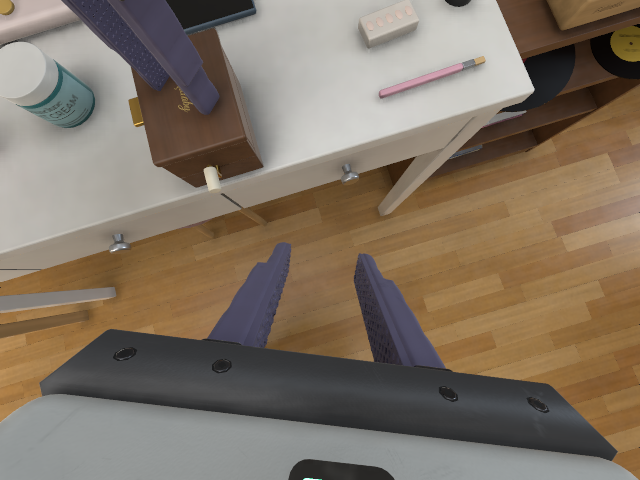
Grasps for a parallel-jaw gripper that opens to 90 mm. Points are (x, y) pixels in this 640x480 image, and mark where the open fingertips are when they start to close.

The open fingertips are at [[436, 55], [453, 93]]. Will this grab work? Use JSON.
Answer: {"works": true}

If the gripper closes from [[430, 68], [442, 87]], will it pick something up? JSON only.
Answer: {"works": true}

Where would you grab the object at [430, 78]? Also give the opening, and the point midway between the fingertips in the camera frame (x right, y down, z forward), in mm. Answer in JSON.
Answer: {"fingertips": [[427, 68], [436, 89]], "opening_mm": 30, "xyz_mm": [142, -204, 334]}

